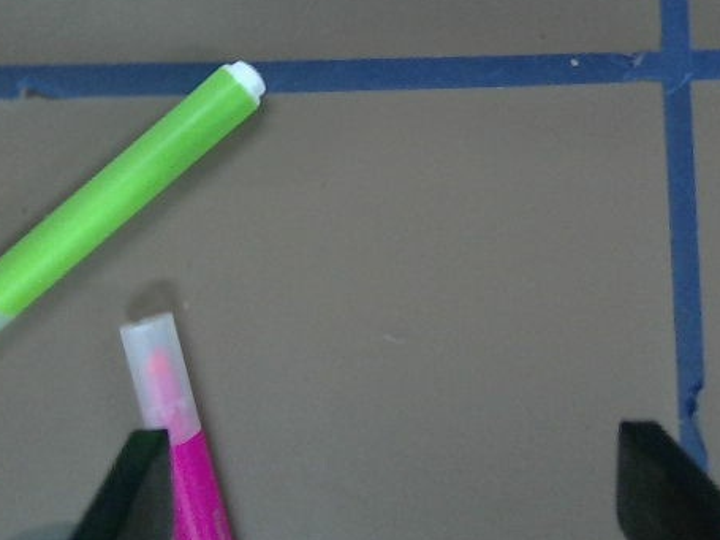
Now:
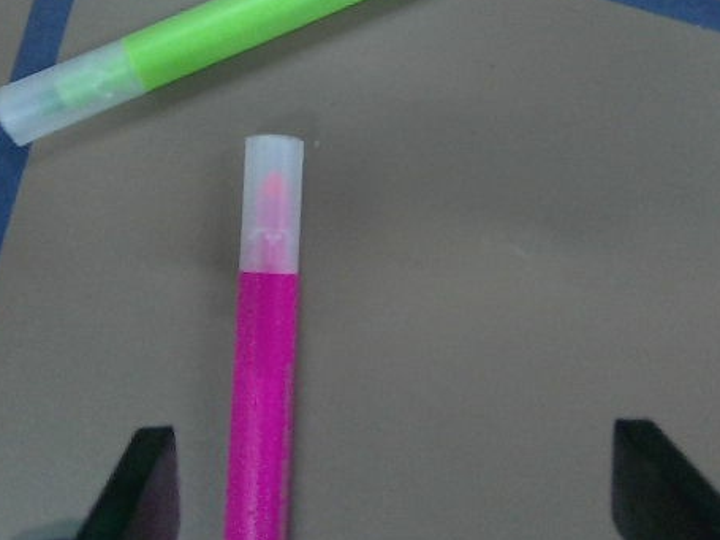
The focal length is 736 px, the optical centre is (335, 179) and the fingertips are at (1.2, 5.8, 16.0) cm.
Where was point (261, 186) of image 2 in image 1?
[146, 370]
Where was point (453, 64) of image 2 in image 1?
[288, 194]
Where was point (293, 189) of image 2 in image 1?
[175, 362]
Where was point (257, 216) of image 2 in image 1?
[150, 397]
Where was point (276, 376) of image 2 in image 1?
[209, 524]
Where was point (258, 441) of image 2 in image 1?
out of view
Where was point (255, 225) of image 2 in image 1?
[151, 405]
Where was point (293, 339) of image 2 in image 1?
[216, 485]
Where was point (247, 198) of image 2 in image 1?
[137, 383]
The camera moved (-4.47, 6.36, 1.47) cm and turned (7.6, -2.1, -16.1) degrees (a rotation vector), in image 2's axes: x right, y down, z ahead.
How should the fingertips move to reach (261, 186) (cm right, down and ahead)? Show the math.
In image 1: (146, 370)
Lens distortion: small
Without the rotation = (146, 370) rotated by (-7.6, 2.1, 16.1) degrees = (107, 415)
Disparity in y = 415 − 186 = 229 px
Pixels from centre = 415 − 179 = 236 px
Depth = (focal length × move down − pixels from centre × move ahead) / disparity = (736 × 6.36 − 236 × 1.47) / 229 = (4680.96 − 346.92) / 229 = 4334.04 / 229 = 18.9 cm
Right of the camera = (x − centre x) × depth / focal length = (261 − 335) × 18.9 / 736 = -1.9 cm
Down from the camera = (y − centre y) × depth / focal length = (186 − 179) × 18.9 / 736 = 0.2 cm
Offset = (right, down, depth) − fingertips = (-1.9, 0.2, 18.9) − (1.2, 5.8, 16.0) = (-3.1, -5.6, 2.9) cm
Is that point where the fingertips would close? no
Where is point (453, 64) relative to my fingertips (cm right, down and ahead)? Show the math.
In image 1: (288, 194)
Lens distortion: small
Without the rotation = (288, 194) rotated by (-7.6, 2.1, 16.1) degrees = (298, 281)
Disparity in y = 281 − 64 = 217 px
Pixels from centre = 281 − 179 = 102 px
Depth = (focal length × move down − pixels from centre × move ahead) / disparity = (736 × 6.36 − 102 × 1.47) / 217 = (4680.96 − 149.94) / 217 = 4531.02 / 217 = 20.9 cm
Right of the camera = (x − centre x) × depth / focal length = (453 − 335) × 20.9 / 736 = 3.4 cm
Down from the camera = (y − centre y) × depth / focal length = (64 − 179) × 20.9 / 736 = -3.3 cm
Offset = (right, down, depth) − fingertips = (3.4, -3.3, 20.9) − (1.2, 5.8, 16.0) = (2.2, -9.1, 4.9) cm
Is that point where the fingertips would close? no
